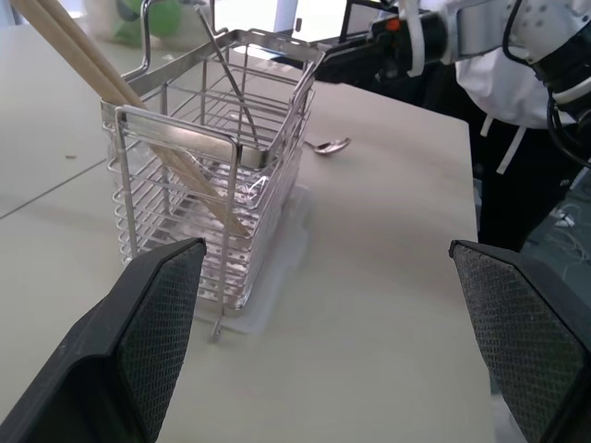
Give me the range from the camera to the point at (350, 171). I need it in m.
roughly 0.447 m
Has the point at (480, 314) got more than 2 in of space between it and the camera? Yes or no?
yes
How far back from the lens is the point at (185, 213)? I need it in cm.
roughly 31.0 cm
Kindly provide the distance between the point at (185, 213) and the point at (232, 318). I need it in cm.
roughly 10.5 cm
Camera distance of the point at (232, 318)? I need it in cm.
roughly 25.6 cm
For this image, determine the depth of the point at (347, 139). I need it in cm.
roughly 47.0 cm
